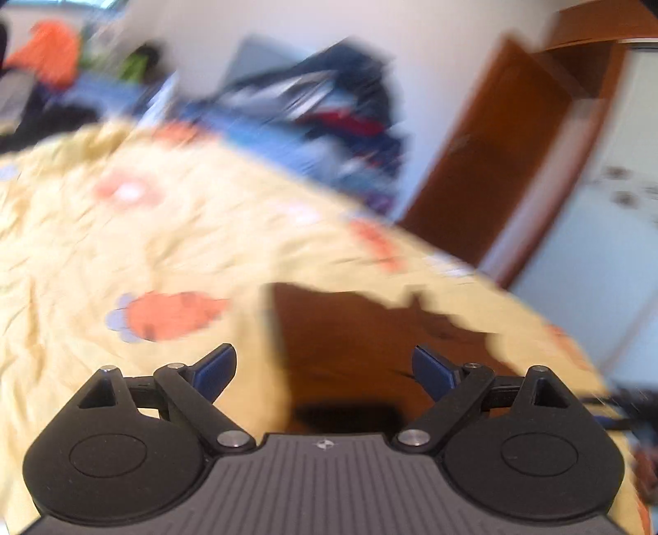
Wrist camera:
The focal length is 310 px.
what depth is the point at (x=551, y=157) at
(in meters) 1.99 m
For my depth test, please say which of the point at (x=194, y=167) and the point at (x=221, y=26) is the farther object. the point at (x=221, y=26)
Is the point at (x=193, y=76) less than 3 m from the camera? (yes/no) yes
How far into the scene is the point at (x=505, y=169), counting from the camera in meters? 2.17 m
Would the point at (x=221, y=56) be more than 4 m from the camera in this shot? (yes/no) no
Find the distance between the point at (x=465, y=95) and the camera. (in meters) 1.92 m
Now find how far the point at (x=193, y=76) is from the point at (x=465, y=95). (in meters) 2.19 m
Tell me the distance between the point at (x=194, y=167) and the point at (x=505, y=169). (in meters) 2.55 m
